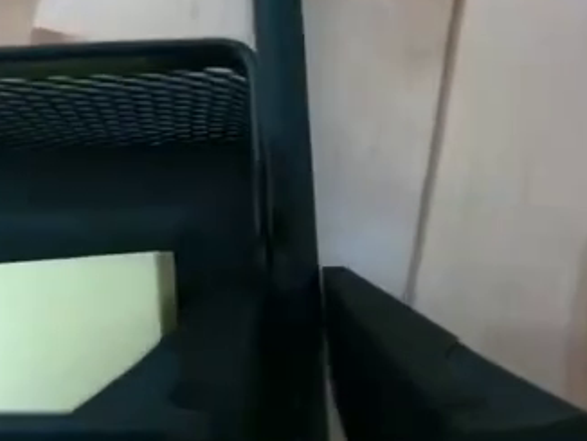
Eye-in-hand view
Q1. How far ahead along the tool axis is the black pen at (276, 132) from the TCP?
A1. 9 mm

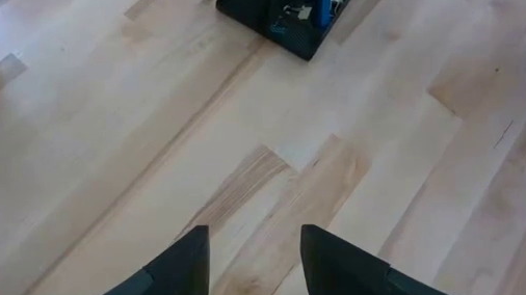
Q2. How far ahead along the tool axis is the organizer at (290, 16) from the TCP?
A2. 251 mm

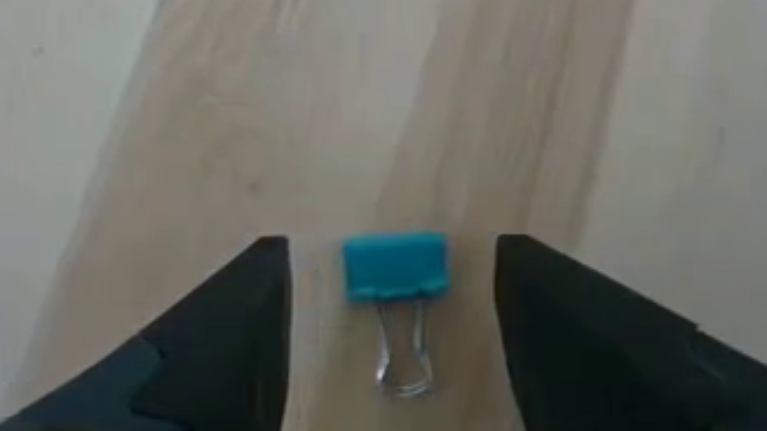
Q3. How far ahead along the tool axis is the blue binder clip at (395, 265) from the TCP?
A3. 7 mm

